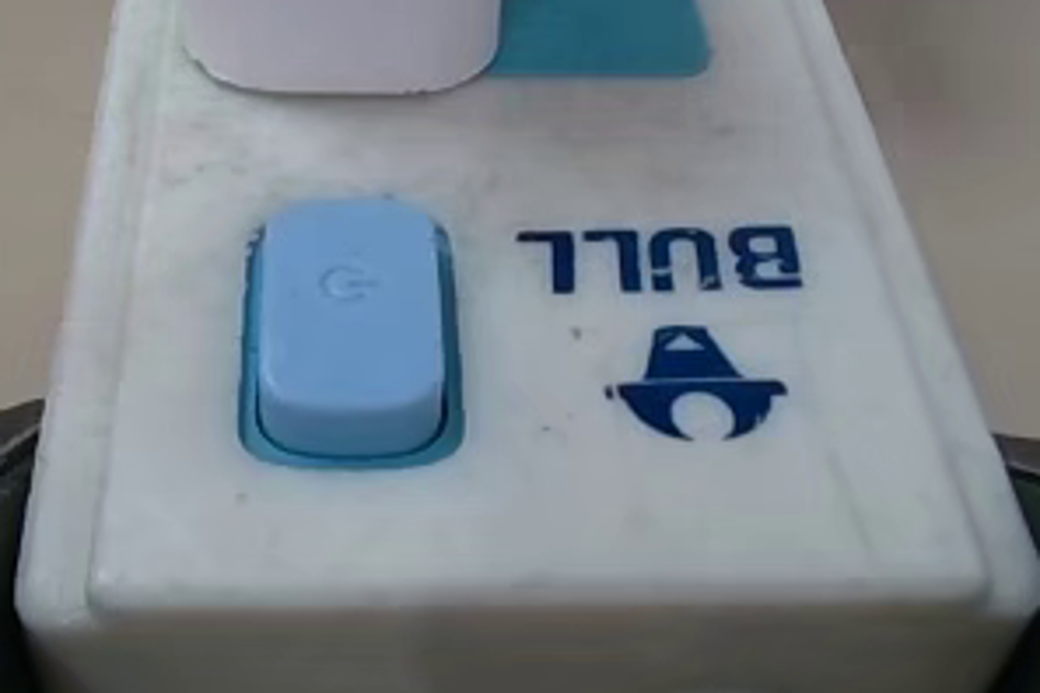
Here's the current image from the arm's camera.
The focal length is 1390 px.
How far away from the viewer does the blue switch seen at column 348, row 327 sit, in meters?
0.077 meters, roughly.

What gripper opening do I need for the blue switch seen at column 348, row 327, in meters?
It measures about 0.012 meters.

